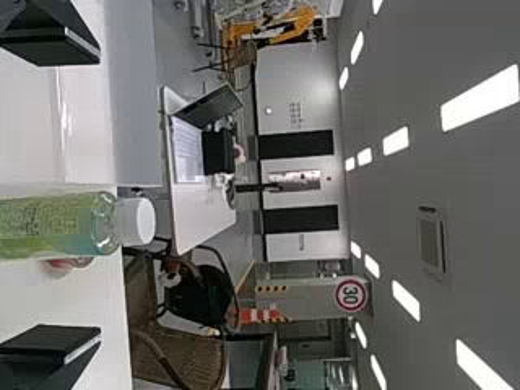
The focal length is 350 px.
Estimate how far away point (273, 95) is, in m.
7.036
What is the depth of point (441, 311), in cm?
374.5
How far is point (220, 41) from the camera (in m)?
5.598
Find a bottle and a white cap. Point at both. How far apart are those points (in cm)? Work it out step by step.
Bottle: at (78, 225), depth ~ 27.0 cm
White cap: at (135, 215), depth ~ 27.8 cm
Offset across the image ~ 4.2 cm
Depth offset = 27.8 - 27.0 = 0.8 cm
Total distance = sqrt(offset across the image**2 + depth offset**2) = sqrt(4.2**2 + 0.8**2) = 4.3 cm
